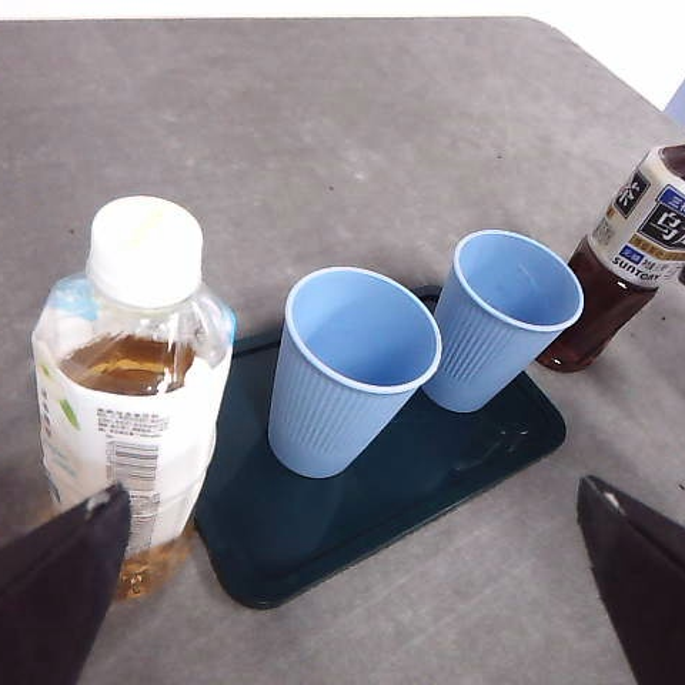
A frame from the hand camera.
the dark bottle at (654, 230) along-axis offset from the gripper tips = 0.295 metres
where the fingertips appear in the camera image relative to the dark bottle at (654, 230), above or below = below
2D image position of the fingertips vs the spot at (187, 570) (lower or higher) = higher
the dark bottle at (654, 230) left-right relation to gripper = right
